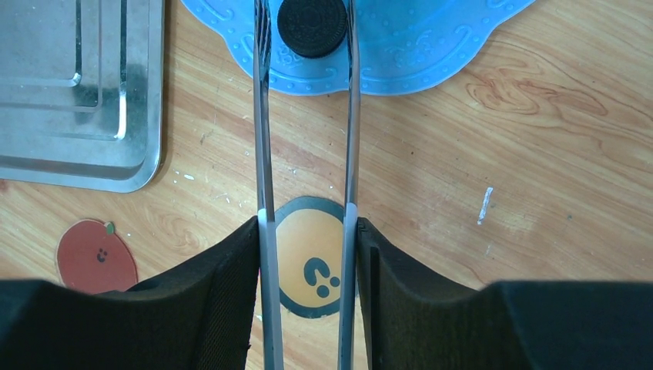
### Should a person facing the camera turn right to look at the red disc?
yes

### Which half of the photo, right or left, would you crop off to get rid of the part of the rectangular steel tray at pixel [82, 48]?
left

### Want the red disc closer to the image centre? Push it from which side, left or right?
left

